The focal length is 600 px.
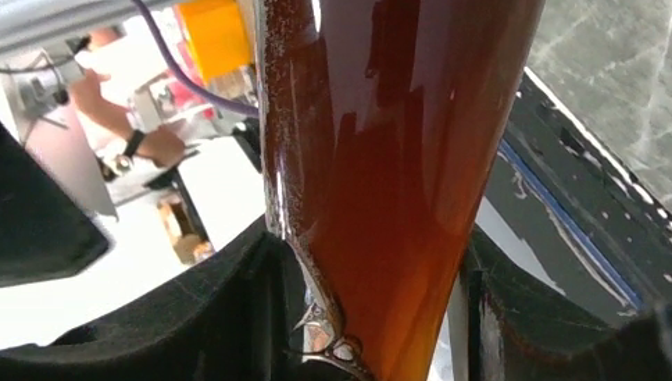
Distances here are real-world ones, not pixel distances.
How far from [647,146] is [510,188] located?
123 mm

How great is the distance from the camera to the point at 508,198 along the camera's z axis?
36.9 centimetres

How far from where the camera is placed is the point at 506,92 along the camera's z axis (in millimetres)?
103

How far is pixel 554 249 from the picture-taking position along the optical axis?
343mm

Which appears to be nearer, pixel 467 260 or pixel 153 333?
pixel 153 333

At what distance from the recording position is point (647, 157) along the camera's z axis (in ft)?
0.81

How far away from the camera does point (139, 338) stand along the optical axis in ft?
0.23

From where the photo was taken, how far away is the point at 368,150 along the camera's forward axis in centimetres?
10.2

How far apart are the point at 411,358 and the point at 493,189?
277 mm

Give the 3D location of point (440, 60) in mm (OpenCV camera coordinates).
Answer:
(17, -21, 95)

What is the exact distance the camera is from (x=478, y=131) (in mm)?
103

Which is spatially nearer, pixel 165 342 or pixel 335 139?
pixel 165 342

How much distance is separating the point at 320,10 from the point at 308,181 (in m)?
0.03

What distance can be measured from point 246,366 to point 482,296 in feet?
0.12

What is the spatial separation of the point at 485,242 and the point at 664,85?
0.15m

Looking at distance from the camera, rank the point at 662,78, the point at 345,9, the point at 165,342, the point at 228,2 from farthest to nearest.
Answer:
the point at 228,2 → the point at 662,78 → the point at 345,9 → the point at 165,342

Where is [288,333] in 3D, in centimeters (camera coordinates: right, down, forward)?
(-0.9, 2.8, 12.3)

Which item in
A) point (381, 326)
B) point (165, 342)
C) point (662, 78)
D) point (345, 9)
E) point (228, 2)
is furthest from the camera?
point (228, 2)

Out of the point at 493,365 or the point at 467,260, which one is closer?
the point at 493,365

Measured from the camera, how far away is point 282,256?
0.12 m

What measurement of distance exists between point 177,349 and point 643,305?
28.2cm

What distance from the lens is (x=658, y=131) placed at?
9.21 inches

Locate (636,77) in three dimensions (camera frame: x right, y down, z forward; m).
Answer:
(0.123, -0.046, 0.232)
